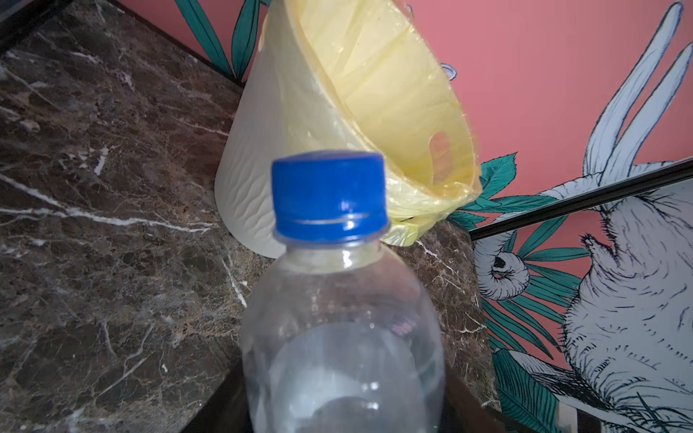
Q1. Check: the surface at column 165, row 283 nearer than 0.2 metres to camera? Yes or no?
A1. No

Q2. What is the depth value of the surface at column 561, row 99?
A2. 0.508 metres

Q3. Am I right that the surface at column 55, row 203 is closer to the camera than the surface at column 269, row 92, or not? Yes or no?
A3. No

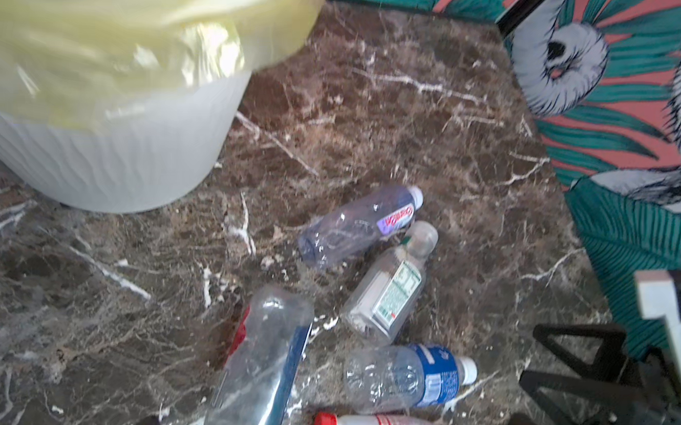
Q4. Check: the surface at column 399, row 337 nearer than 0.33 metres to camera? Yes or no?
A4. No

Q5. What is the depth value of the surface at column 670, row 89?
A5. 0.608 metres

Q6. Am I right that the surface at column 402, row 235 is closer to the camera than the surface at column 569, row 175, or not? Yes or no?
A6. Yes

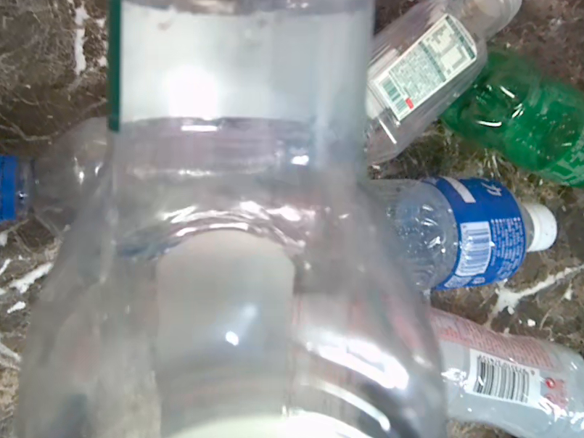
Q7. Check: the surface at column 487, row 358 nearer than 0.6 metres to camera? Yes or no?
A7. Yes

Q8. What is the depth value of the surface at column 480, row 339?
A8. 0.310 metres

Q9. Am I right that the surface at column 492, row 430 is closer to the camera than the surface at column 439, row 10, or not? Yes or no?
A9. No

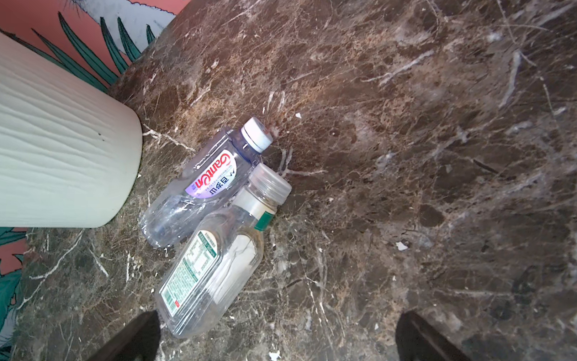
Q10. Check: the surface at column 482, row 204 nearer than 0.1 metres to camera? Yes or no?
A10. No

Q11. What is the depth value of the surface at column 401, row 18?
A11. 0.238 metres

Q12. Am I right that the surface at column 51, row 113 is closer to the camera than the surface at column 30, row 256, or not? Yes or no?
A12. Yes

